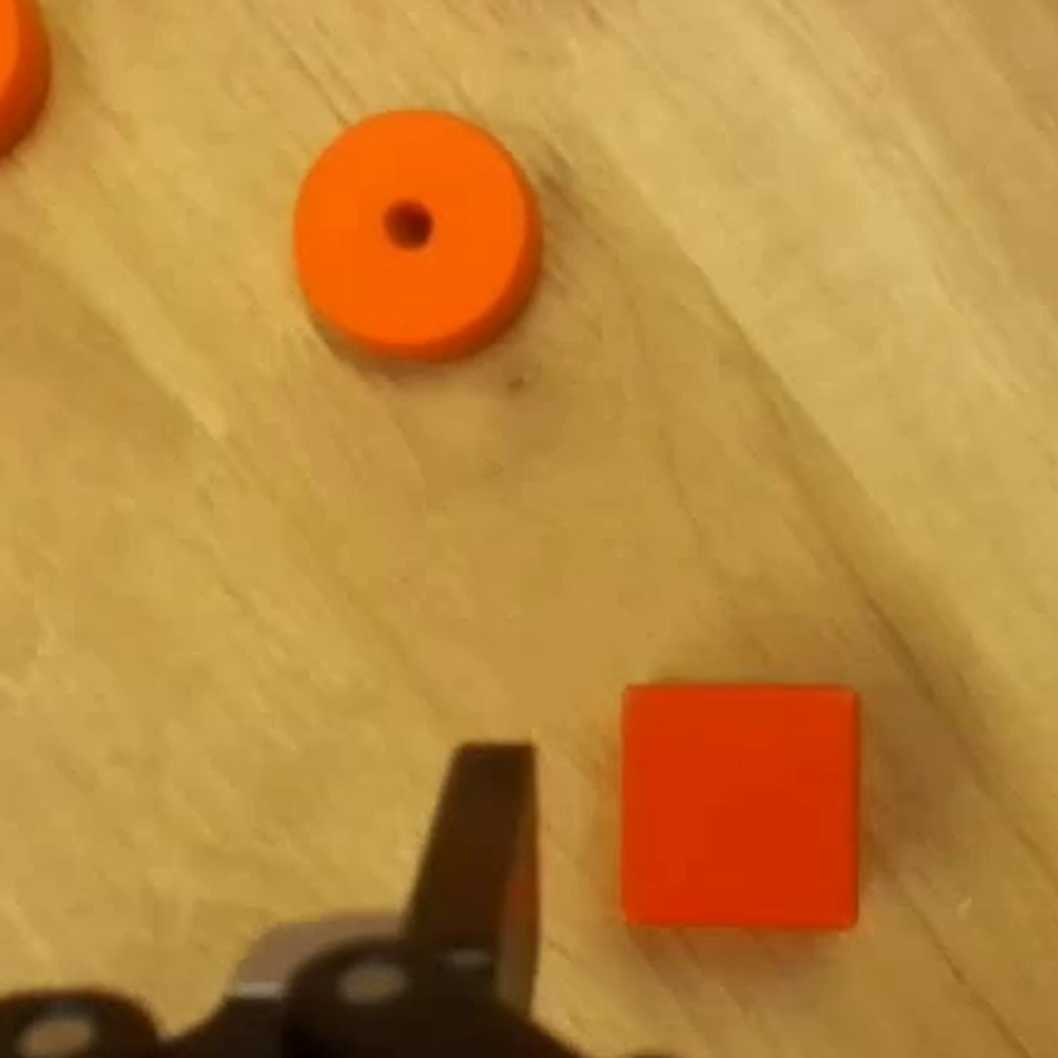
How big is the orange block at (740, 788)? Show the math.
Actual span ≈ 3.2 cm
Edges: (738, 925), (742, 685)
Span in the image = √((742 − 738)² + (925 − 685)²) = 240 px
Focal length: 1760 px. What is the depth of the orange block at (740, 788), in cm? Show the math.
Depth = focal length × actual span ÷ span in the image = 1760 × 3.2 ÷ 240 = 23.5 cm
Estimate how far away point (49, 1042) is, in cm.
10.5
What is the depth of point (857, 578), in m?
0.267
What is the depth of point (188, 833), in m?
0.273
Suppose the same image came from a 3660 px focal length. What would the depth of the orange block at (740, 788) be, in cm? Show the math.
Depth = focal length × actual span ÷ span in the image = 3660 × 3.2 ÷ 240 = 48.8 cm
